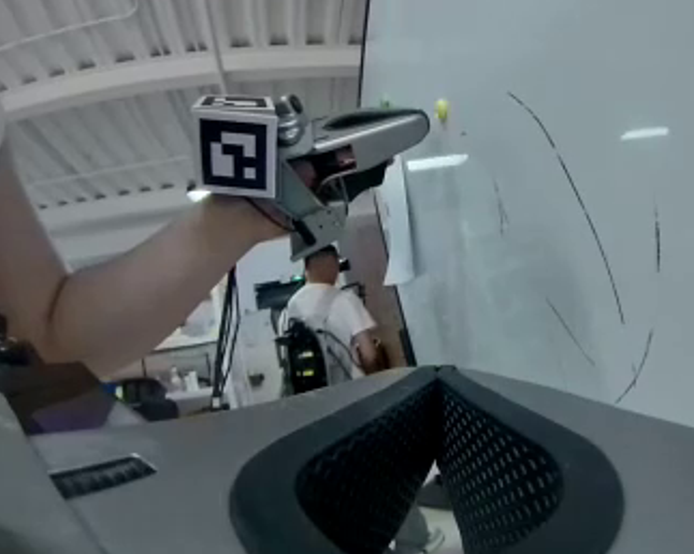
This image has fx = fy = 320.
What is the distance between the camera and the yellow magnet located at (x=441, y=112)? Estimated at 30.6 cm.
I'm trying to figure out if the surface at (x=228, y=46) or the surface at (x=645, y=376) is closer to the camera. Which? the surface at (x=645, y=376)
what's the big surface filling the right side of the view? It's a whiteboard.
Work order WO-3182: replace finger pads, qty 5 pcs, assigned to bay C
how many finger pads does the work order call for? 5 pcs
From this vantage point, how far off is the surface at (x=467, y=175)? Somewhere near 28.8 cm.
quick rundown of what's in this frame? An indoor workspace with a whiteboard on the right that has some dark marker strokes on it. An arm reaches in from the left with a grey device and a cube with a black-and-white tag at the wrist. Behind it, a person in a white shirt with something black on their back is facing away.
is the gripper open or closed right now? It looks closed, with the finger pads meeting at the tips.
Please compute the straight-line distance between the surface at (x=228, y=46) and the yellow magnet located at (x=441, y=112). Best guess: 235.0 cm.
